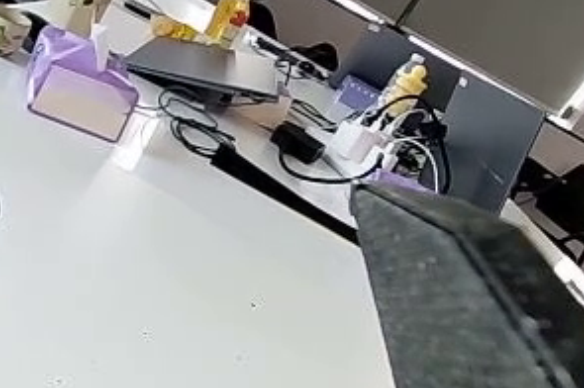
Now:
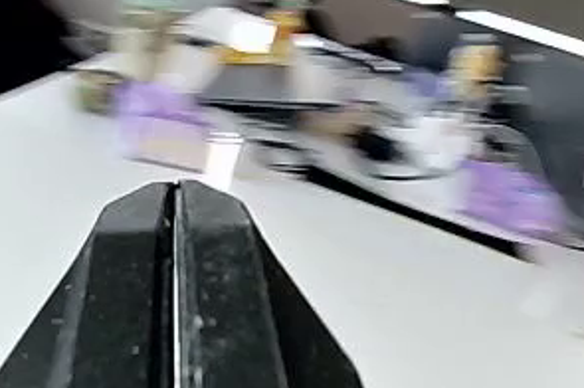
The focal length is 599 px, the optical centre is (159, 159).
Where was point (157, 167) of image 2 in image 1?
[55, 124]
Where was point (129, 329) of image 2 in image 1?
on the gripper
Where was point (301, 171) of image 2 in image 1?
[211, 155]
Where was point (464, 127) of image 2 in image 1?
[379, 138]
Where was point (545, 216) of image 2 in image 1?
hidden
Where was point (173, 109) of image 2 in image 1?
[89, 63]
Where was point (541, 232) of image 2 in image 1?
hidden
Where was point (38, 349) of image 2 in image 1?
on the gripper
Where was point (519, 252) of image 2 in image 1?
hidden
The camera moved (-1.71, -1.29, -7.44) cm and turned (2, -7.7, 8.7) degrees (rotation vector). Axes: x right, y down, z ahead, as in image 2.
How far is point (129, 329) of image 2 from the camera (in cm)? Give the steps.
In image 1: it moves with the camera, so can't triangulate
Depth by eye ≈ 6.2 cm
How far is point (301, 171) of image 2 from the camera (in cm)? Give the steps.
In image 1: (211, 155)
Lens distortion: small
Corrected for the turn = (211, 155) rotated by (-2, 7.7, -8.7) degrees = (294, 162)
Shift in y = 162 − 171 = -9 px, too small to triangulate
Depth by eye ≈ 78.2 cm
